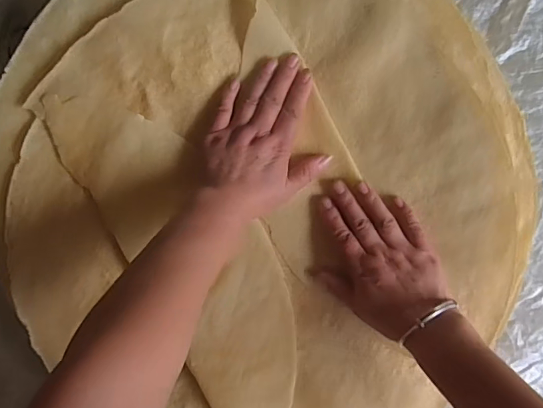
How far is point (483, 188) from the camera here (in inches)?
17.83

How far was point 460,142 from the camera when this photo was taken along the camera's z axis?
45.2cm

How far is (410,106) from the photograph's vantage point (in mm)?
460

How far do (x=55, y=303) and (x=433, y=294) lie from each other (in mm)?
388

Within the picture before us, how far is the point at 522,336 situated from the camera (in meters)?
0.50

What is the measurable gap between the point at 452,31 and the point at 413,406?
1.267ft

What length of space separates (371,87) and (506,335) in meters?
0.31

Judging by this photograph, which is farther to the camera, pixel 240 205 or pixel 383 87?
pixel 383 87

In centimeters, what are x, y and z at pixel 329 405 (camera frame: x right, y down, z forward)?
(6.3, 21.7, 48.5)

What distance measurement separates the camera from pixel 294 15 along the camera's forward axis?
1.516ft

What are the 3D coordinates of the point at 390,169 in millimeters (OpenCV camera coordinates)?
(126, -36, 473)

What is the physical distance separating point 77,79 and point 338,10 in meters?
0.28

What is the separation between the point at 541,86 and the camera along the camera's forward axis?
487 mm

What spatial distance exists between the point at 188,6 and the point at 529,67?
0.37 metres

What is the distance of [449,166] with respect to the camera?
18.01 inches

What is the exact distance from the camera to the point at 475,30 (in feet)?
1.55

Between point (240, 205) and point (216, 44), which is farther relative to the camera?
point (216, 44)

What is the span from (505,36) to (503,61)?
1.04 inches

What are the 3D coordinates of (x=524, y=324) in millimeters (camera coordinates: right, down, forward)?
(283, 134, 502)

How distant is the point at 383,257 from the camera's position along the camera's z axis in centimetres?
45.3
